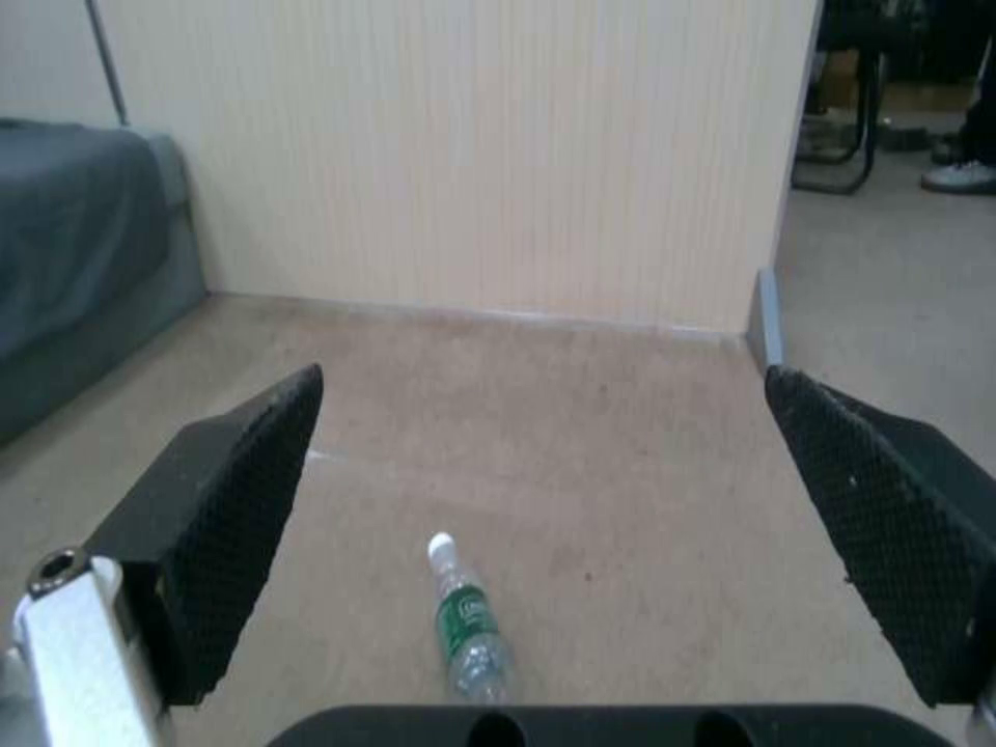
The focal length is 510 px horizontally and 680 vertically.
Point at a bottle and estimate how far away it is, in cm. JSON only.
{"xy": [475, 649], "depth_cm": 45.7}
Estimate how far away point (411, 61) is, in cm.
92.5
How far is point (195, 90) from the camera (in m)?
1.02
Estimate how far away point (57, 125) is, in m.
1.05
